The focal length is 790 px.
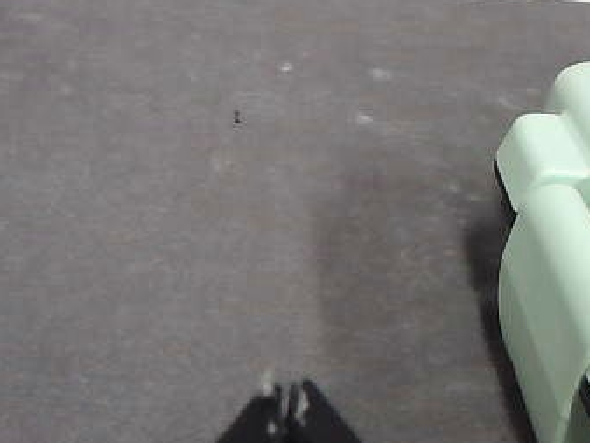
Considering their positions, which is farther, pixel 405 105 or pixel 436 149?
pixel 405 105

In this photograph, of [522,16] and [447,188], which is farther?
[522,16]

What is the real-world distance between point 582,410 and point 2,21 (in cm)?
46.5

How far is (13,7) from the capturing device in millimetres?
570

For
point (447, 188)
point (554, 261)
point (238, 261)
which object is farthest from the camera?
point (447, 188)

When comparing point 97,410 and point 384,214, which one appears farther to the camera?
point 384,214

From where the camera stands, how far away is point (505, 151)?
312 mm

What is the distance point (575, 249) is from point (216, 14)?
1.357 ft

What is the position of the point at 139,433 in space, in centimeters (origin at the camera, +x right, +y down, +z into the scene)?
(-5.1, 6.9, 26.1)

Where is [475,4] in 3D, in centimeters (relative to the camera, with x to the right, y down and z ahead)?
(15.1, -18.2, 66.8)

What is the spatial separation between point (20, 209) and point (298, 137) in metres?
0.156

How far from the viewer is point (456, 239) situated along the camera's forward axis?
0.371 m

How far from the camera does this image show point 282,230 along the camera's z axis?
36.4 cm

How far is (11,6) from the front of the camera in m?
0.573

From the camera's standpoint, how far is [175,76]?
49.6cm

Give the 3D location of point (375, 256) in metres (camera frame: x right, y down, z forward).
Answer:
(0.036, 0.016, 0.355)

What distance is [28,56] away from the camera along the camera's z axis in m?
0.500

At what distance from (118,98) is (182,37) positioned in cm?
10.8

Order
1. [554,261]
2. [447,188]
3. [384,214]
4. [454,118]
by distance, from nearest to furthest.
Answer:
1. [554,261]
2. [384,214]
3. [447,188]
4. [454,118]

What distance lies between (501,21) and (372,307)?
0.392 metres

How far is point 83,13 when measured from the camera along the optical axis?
0.575 metres

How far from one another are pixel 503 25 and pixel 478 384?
1.349ft

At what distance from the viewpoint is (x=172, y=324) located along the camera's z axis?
12.02 inches
